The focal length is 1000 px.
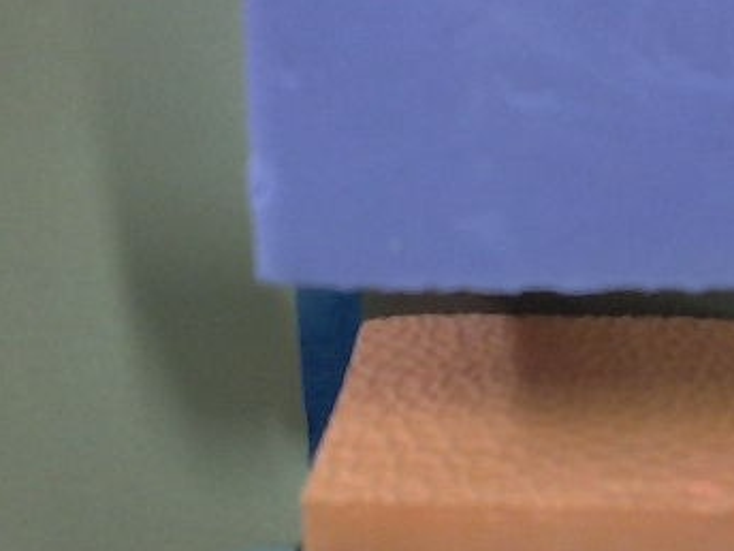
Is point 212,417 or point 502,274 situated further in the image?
point 212,417

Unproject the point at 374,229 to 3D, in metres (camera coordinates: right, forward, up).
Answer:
(0.001, 0.090, 0.004)

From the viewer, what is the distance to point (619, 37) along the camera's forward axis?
83mm

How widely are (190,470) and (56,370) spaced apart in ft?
0.09

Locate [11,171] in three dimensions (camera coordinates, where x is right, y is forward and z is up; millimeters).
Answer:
(-53, 157, 16)

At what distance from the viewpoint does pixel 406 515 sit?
102mm

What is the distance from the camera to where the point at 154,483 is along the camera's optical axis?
0.553 ft

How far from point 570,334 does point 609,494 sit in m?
0.05

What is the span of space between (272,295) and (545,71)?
81 millimetres

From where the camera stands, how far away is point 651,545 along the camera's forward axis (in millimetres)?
100

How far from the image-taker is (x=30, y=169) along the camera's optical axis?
0.515 ft

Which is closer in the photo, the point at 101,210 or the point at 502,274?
the point at 502,274

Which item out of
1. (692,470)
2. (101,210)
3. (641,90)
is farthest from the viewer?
(101,210)

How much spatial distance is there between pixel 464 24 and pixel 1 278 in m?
0.10

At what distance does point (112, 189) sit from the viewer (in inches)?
6.15

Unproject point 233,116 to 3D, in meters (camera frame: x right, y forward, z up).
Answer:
(-0.020, 0.151, 0.024)

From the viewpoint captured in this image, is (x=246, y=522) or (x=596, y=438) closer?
(x=596, y=438)

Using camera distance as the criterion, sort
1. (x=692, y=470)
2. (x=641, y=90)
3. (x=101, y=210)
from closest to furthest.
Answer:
(x=641, y=90) → (x=692, y=470) → (x=101, y=210)

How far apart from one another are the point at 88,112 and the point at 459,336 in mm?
64

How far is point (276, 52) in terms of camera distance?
88mm

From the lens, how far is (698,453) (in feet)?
0.36

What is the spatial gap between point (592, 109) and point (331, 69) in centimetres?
2.3

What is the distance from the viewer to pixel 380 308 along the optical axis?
15.6cm
